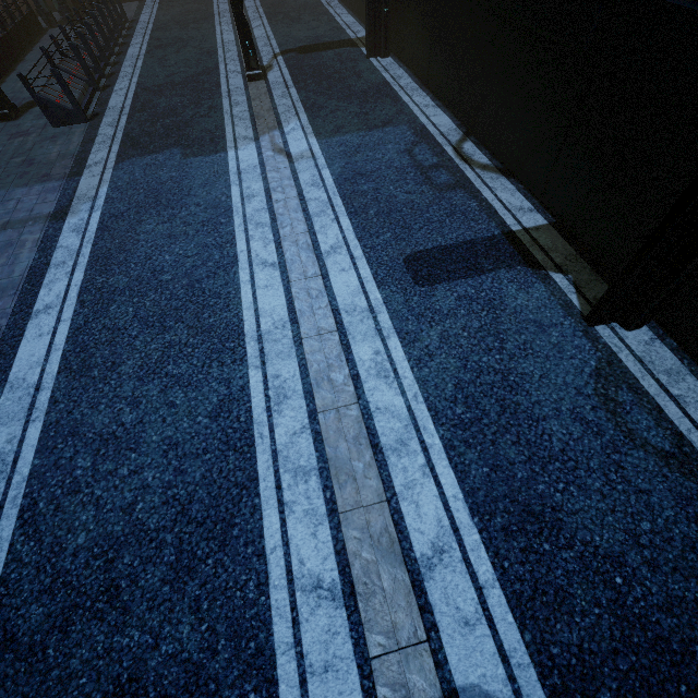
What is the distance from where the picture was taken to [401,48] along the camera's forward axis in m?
11.2

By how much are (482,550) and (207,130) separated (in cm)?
1123

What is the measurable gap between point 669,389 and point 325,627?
4989 millimetres

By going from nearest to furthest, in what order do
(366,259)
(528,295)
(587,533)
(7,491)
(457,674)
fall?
(457,674), (587,533), (7,491), (528,295), (366,259)

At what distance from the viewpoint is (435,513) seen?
384 cm

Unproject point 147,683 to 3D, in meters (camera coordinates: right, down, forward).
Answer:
(-1.83, 3.04, 3.18)

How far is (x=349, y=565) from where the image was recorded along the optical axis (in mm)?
3619

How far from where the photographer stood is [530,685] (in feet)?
9.95

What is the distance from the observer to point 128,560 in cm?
375

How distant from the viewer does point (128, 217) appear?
736 centimetres

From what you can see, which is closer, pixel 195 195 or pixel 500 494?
pixel 500 494

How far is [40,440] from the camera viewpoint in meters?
4.59

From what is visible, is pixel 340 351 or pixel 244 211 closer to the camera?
pixel 340 351

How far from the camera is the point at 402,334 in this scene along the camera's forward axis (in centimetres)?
524

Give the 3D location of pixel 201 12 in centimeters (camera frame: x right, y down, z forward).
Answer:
(-704, -1603, 1662)

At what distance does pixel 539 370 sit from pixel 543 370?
0.19ft

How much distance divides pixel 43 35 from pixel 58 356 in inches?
794

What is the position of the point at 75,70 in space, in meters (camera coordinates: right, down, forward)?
(-8.87, -9.04, 11.33)

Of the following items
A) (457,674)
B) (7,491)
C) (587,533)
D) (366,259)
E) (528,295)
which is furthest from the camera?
(366,259)

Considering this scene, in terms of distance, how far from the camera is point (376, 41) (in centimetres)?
1159

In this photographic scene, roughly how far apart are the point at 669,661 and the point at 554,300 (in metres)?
4.26

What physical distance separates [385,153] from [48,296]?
7.49 meters

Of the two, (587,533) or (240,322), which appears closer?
(587,533)
